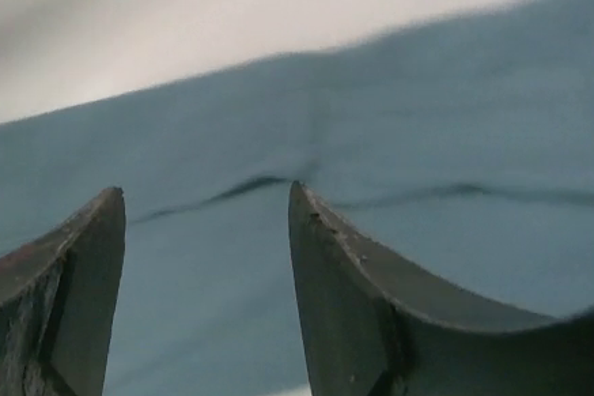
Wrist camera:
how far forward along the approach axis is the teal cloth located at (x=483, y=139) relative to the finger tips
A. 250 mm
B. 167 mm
B
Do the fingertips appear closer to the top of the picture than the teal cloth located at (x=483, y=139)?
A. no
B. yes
A
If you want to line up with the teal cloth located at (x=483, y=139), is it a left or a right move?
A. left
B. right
B
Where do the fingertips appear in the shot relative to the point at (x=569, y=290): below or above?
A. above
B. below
A
